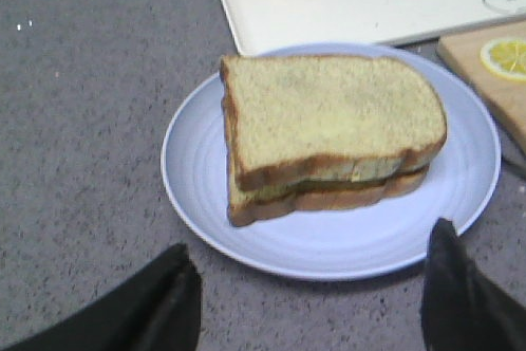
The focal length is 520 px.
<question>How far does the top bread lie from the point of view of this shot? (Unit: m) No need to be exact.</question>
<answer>0.32 meters</answer>
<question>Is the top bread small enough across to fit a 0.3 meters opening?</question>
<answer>Yes</answer>
